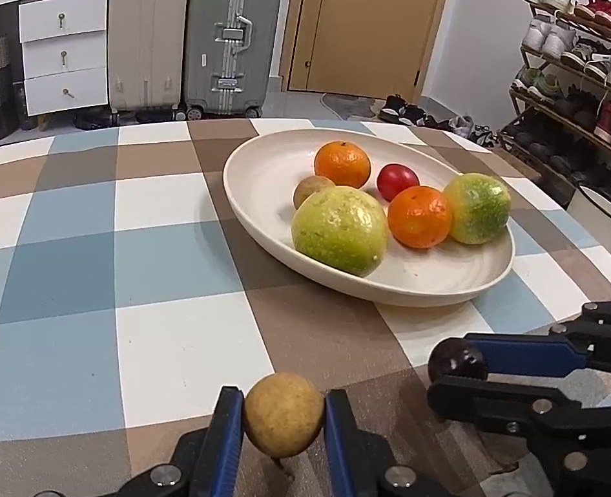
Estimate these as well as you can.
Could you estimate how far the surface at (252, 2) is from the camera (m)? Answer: Looking through the camera, the surface at (252, 2) is about 1.295 metres away.
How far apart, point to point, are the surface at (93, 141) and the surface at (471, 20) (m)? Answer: Measured in 3D, the distance from the surface at (93, 141) to the surface at (471, 20) is 2.362 metres.
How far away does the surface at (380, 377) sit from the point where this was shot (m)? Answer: The estimated depth of the surface at (380, 377) from the camera is 0.172 metres.
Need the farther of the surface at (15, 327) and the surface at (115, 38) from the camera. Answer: Between the surface at (15, 327) and the surface at (115, 38), the object deeper in the scene is the surface at (115, 38).
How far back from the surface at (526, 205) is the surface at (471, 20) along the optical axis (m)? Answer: The depth offset of the surface at (471, 20) relative to the surface at (526, 205) is 1.550 metres.
